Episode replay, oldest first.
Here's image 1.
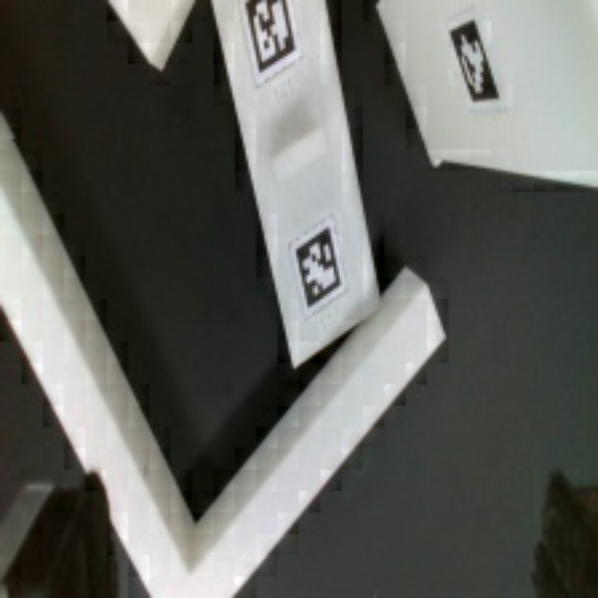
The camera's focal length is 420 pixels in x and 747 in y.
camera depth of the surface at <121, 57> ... 9in
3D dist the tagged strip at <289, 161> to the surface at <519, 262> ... 6in
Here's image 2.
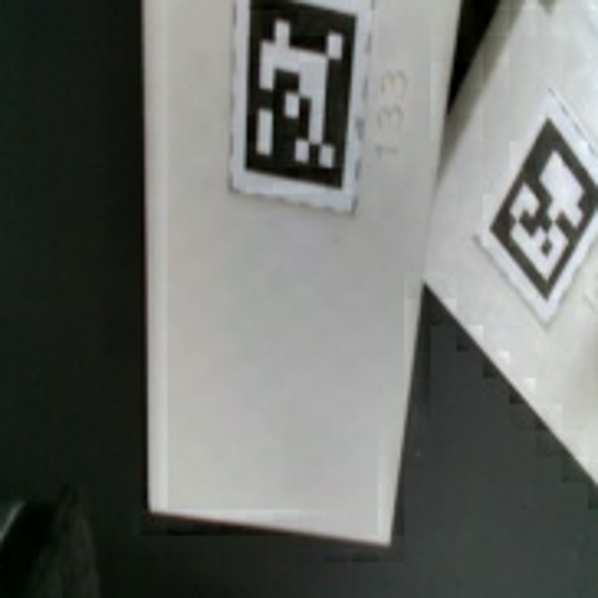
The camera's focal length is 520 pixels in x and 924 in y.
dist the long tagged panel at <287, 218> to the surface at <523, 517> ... 4in
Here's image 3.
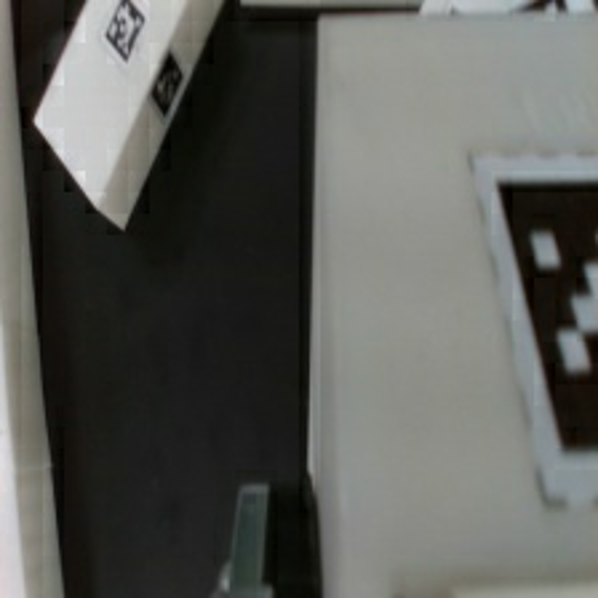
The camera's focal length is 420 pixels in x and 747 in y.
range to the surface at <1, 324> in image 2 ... 6in
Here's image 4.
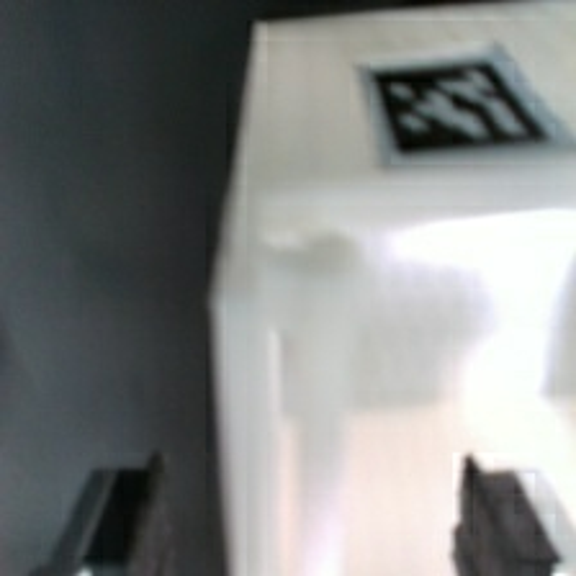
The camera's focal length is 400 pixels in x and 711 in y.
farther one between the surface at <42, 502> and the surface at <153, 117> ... the surface at <42, 502>
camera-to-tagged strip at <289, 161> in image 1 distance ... 8in
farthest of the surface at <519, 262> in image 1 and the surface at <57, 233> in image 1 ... the surface at <519, 262> in image 1
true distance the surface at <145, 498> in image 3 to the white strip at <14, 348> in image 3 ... 4in
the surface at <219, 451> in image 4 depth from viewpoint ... 5in
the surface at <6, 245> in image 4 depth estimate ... 4in
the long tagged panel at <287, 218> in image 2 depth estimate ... 4in
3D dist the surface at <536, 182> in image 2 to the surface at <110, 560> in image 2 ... 6in
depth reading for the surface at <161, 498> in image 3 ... 10in
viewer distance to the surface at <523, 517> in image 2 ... 6in
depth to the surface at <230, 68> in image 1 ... 8in
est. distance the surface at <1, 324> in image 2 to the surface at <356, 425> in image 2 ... 4in
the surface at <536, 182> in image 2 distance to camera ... 5in
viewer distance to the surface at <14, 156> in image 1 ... 8in
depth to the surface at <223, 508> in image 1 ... 9in
